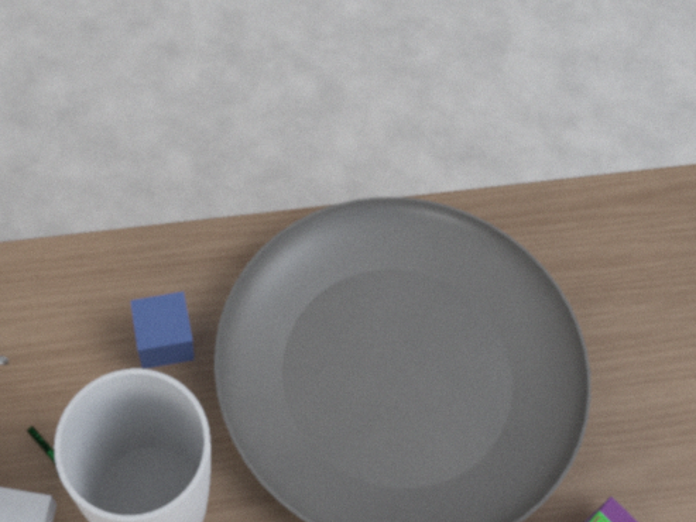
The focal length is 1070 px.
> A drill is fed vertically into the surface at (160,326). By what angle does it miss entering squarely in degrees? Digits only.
0
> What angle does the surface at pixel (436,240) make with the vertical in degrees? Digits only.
67
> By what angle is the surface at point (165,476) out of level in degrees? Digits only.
0
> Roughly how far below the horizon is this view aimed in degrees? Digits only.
64
